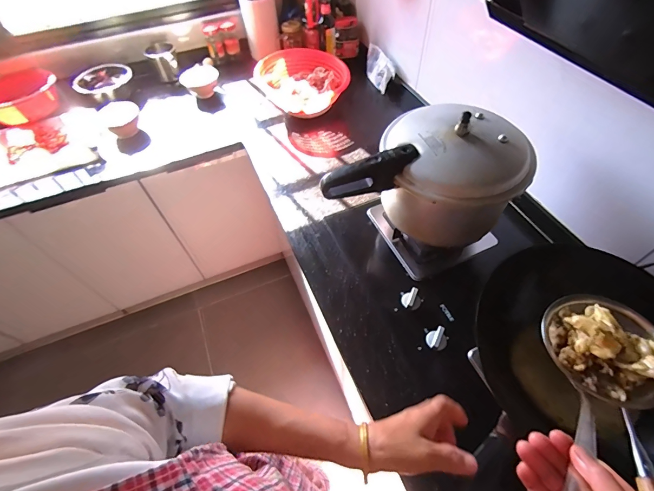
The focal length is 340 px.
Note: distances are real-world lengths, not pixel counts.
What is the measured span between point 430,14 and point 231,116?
73.8 cm

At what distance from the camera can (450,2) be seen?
93.8 cm

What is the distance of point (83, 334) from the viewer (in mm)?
1708

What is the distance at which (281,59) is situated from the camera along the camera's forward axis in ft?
3.842

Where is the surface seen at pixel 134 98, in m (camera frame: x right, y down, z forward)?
(-0.779, -0.595, 1.368)

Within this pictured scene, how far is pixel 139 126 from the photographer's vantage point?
1.184 meters

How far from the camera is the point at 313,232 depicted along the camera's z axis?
89.7 cm

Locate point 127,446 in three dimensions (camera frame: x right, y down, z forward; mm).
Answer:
(-148, 149, 251)

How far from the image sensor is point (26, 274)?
1.348 metres

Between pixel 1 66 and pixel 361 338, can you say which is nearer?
pixel 361 338

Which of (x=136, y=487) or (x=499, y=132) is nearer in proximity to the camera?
(x=136, y=487)

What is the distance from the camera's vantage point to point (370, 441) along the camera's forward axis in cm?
33.6

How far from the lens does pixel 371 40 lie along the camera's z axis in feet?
4.258

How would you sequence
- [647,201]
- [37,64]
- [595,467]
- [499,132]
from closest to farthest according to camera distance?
[595,467], [499,132], [647,201], [37,64]

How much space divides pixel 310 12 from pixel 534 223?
1.091 m

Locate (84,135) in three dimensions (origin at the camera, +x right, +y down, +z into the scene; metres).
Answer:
(-0.818, -0.369, 1.140)

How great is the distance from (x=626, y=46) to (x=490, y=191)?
31.1 centimetres

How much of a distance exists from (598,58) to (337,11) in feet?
3.563

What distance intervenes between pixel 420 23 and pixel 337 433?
1.155 m

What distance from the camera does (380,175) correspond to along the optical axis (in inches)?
25.52

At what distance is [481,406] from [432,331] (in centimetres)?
15.3

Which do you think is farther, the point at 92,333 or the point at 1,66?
the point at 92,333

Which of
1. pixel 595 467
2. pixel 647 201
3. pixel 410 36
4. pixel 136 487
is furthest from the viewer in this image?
pixel 410 36
